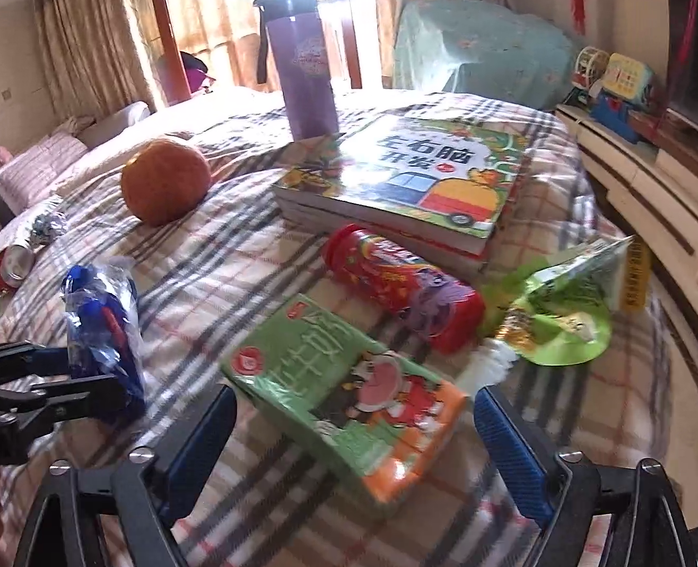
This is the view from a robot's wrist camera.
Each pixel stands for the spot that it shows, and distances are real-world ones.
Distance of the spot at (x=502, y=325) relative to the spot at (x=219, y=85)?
That's roughly 3942 millimeters.

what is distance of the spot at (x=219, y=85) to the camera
I'd say 2977 millimeters.

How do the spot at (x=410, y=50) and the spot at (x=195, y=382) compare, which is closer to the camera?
Going with the spot at (x=195, y=382).

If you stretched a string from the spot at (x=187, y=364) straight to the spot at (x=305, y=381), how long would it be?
About 86 millimeters, straight-line.

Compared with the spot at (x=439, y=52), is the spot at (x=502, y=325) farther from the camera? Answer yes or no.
no

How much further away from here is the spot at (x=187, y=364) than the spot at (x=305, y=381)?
46 millimeters behind.

